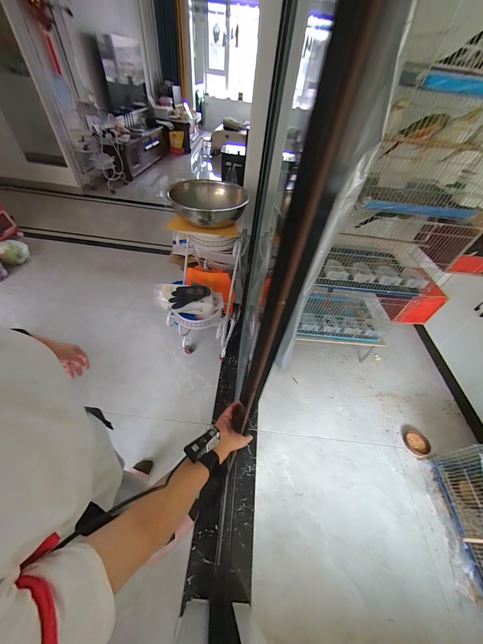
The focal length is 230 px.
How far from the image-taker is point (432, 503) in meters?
1.169

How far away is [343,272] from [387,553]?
1.300 m

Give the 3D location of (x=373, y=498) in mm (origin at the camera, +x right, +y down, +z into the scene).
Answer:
(667, 888, 1144)

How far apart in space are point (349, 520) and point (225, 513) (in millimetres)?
588

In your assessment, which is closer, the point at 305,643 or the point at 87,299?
the point at 305,643

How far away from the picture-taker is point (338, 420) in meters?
1.394

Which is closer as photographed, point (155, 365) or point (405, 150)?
point (405, 150)

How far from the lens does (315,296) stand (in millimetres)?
1229

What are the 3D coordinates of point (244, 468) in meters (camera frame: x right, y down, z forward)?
(0.017, 0.765, 1.187)

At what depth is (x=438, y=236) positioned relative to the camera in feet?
3.171

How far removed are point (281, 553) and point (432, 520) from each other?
790 mm

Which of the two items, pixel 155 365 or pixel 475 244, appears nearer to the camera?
pixel 475 244

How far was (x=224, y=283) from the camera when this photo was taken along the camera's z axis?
1306mm

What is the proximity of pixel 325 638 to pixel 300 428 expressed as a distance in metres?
0.749

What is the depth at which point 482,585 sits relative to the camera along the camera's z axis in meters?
0.976

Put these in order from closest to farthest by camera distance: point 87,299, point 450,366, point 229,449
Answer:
point 229,449 < point 450,366 < point 87,299

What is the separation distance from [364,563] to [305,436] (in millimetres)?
538

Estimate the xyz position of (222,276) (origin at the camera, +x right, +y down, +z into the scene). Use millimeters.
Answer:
(-104, -255, 1271)

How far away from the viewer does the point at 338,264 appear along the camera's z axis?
3.544 feet

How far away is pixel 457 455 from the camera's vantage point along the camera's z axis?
3.986ft

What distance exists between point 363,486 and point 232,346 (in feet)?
3.582

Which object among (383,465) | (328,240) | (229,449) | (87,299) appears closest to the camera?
(229,449)

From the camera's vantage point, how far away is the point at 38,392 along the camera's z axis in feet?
0.780
